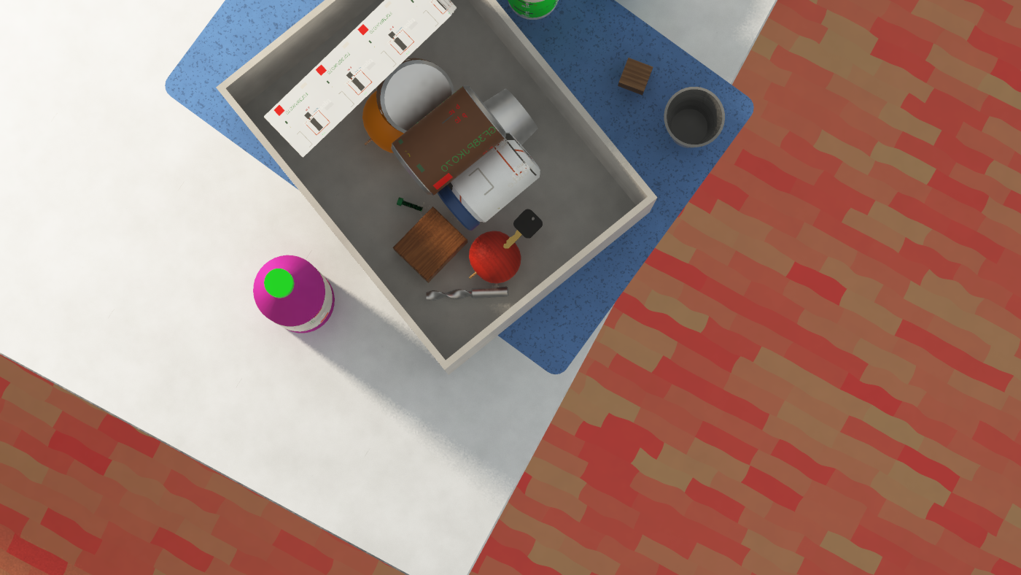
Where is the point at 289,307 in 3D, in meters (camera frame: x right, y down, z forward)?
(-0.237, 0.022, 2.820)

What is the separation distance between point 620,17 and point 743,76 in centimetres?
92.9

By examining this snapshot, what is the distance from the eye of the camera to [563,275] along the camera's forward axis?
9.540 feet

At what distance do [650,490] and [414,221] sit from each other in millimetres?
1010

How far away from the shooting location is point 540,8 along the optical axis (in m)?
2.993

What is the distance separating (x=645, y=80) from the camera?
3.029 meters

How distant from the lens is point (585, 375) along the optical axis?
3.937 metres

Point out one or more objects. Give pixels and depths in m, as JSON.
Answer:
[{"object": "can", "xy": [448, 140], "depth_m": 2.871}, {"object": "key", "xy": [524, 227], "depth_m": 2.980}]

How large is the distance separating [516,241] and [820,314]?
1.013 meters

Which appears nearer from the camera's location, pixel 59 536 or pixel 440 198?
pixel 440 198

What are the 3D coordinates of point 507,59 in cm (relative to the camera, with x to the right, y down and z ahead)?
(-0.4, -26.5, 305.9)

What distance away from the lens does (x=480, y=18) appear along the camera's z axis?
3062mm

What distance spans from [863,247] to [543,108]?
103.1cm

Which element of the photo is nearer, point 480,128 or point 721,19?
point 480,128

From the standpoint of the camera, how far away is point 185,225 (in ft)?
10.006

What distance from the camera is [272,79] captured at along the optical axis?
3032 millimetres

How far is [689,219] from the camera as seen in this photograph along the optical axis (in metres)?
3.952

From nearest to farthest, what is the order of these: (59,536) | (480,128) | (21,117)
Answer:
(480,128) < (21,117) < (59,536)
